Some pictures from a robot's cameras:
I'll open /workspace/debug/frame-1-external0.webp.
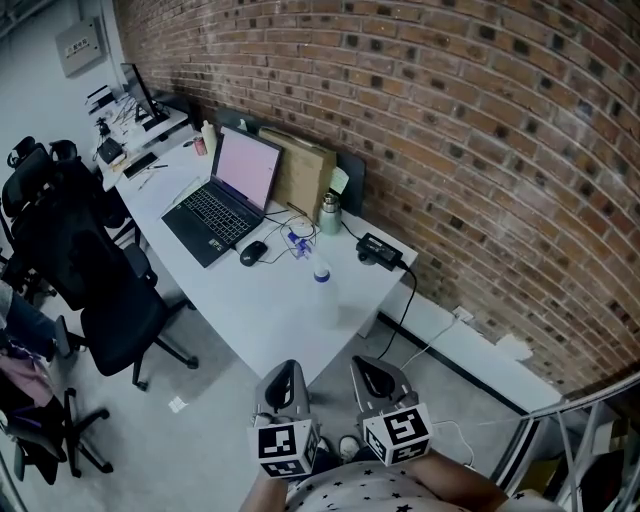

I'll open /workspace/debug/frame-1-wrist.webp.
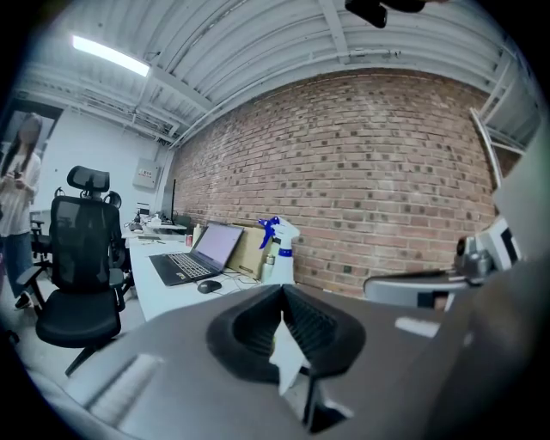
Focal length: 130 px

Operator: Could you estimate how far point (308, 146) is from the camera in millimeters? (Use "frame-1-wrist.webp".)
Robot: 802 mm
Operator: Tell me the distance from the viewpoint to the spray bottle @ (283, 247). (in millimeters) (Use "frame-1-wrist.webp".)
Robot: 275 mm
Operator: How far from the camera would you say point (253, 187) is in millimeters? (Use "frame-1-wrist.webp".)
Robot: 998 mm
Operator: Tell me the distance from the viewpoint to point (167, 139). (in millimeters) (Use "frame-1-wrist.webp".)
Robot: 2108 mm
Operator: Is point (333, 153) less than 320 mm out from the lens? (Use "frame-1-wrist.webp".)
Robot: no
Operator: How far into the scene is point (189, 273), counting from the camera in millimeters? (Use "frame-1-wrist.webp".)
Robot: 479 mm
